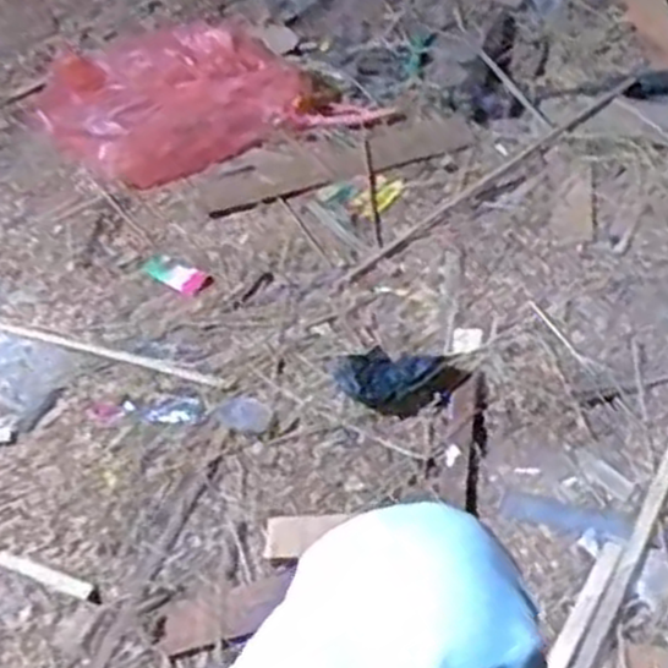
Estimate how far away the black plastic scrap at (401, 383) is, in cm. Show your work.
Endpoints: (335, 366), (464, 381)
Actual size ≈ 14.4 cm
Apparent size = √((464 − 335)² + (381 − 366)²) = 130 px
Focal length ≈ 970 px
Distance = focal length × actual size / apparent size = 970 × 14.4 / 130 = 107.4 cm
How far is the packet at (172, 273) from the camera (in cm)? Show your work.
Endpoints: (146, 260), (204, 288)
Actual size ≈ 7.9 cm
Apparent size = √((204 − 146)² + (288 − 260)²) = 64 px
Distance = focal length × actual size / apparent size = 970 × 7.9 / 64 = 119.7 cm
